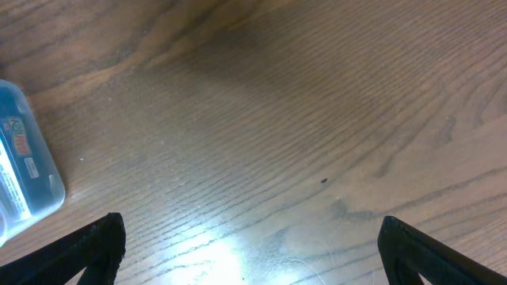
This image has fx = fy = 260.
the container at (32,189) left/right from fingers: left: 16 cm
fingers to the container forward along the gripper's pointing direction: 8 cm
